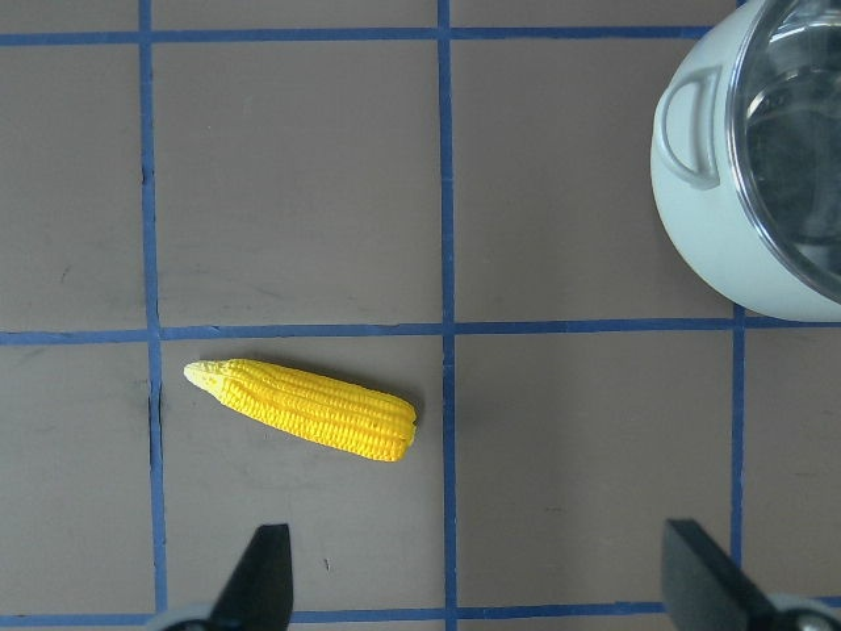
The vertical direction in the picture that takes the corn to the pot at (745, 145) is up.
direction to move the pot at (745, 145) to reach the corn, left or right: left
